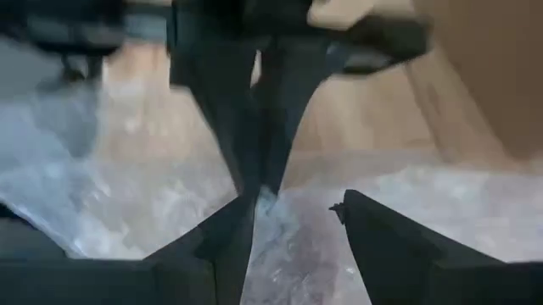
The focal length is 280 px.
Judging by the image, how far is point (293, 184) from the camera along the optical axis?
26.7 centimetres

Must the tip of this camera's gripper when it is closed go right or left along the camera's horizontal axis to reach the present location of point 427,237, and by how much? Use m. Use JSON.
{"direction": "right", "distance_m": 0.028}

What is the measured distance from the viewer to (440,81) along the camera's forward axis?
0.315 meters

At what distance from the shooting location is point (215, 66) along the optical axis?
11.4cm

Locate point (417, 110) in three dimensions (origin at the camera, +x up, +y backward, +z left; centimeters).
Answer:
(4.8, -30.0, -15.9)

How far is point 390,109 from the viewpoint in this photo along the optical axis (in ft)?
0.987

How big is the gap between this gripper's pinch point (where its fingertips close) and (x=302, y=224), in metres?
0.149

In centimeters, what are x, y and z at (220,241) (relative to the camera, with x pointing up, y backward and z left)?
(-2.1, -6.5, 1.2)

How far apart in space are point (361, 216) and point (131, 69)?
329 mm

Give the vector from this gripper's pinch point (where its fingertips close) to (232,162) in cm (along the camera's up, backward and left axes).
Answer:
(1.5, -1.9, 2.9)

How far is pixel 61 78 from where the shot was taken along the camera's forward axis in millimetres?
306

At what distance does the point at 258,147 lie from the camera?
5.00 inches

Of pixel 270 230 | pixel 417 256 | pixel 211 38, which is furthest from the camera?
pixel 270 230

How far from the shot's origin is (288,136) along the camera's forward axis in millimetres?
128

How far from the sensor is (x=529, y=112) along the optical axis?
28.2cm

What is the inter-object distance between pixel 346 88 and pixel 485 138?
0.503 ft

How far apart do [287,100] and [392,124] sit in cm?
20.7

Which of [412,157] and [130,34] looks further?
[412,157]

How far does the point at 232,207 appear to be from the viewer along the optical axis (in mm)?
87

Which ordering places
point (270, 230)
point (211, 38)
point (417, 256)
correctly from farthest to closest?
1. point (270, 230)
2. point (211, 38)
3. point (417, 256)

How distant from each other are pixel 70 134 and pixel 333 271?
292 millimetres

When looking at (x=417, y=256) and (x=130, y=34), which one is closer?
(x=417, y=256)

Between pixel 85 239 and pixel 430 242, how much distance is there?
27.6cm

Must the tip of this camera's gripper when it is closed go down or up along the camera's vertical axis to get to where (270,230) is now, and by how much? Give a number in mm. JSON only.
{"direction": "down", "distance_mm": 50}

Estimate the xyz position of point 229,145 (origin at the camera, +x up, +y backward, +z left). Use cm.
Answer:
(0.4, -12.5, 1.9)

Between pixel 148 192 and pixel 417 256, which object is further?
pixel 148 192

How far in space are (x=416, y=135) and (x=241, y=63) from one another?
9.39 inches
